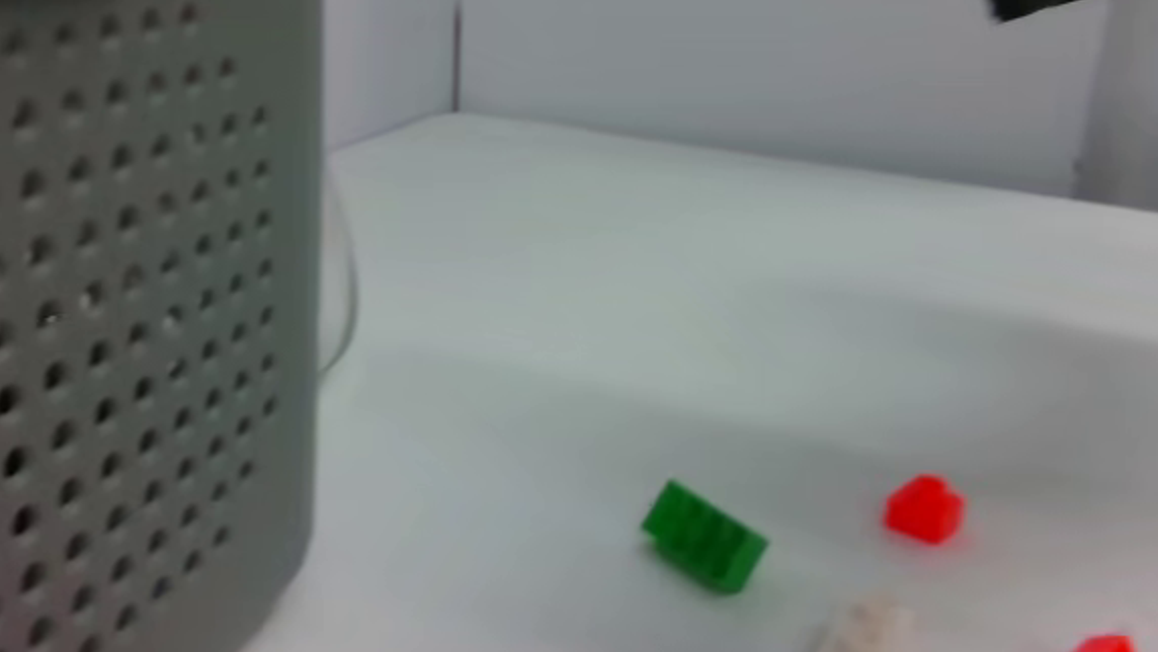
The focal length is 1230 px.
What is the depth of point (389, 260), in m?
0.548
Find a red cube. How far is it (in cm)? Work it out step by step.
Pixel: (924, 511)
Edge pixels: (904, 533), (951, 486)
Size in the image = √((951 - 904)² + (533 - 486)²) = 66 px
Physical size ≈ 1.8 cm
Distance from the camera = focal length · physical size / size in the image = 1230 · 1.8 / 66 = 33.5 cm
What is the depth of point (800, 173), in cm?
73.5
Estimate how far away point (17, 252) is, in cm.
18.1
